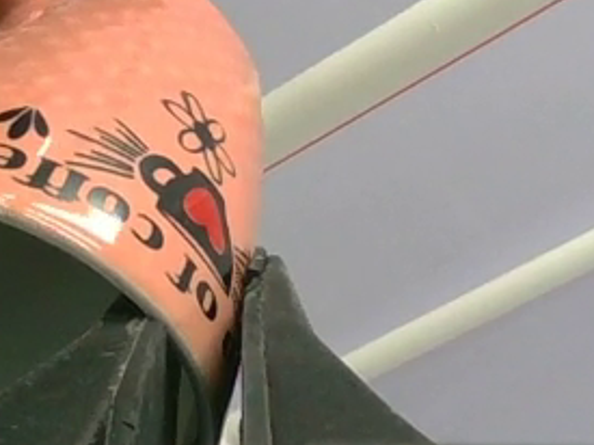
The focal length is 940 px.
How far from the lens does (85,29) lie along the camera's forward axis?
0.148 metres

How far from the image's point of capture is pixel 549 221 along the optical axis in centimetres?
70.1

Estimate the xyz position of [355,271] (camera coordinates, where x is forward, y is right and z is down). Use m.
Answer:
(0.728, 0.043, 0.036)

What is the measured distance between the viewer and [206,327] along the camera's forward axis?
123 millimetres

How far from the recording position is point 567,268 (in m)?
0.684

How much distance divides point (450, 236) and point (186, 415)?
59.9 centimetres

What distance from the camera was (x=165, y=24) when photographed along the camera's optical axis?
158 millimetres

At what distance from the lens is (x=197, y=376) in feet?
0.400

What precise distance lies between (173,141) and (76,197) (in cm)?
2.3

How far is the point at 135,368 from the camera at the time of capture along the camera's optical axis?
0.321ft

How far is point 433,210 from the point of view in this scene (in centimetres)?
70.7

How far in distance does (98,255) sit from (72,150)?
0.056ft

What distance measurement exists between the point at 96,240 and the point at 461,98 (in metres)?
0.589

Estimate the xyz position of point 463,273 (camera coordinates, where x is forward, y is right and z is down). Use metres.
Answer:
(0.721, 0.124, 0.037)

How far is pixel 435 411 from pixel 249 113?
0.627 m

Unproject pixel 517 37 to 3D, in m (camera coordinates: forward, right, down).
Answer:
(0.660, 0.153, -0.130)

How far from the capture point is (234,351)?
131 millimetres
